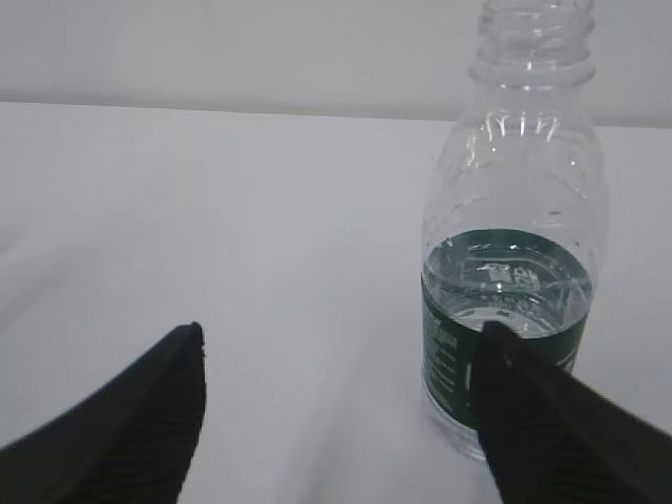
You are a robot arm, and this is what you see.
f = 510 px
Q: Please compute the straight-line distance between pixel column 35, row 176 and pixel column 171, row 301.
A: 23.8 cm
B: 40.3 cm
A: A
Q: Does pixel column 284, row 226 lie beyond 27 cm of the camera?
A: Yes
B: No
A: A
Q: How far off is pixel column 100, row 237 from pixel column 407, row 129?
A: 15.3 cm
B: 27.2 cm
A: B
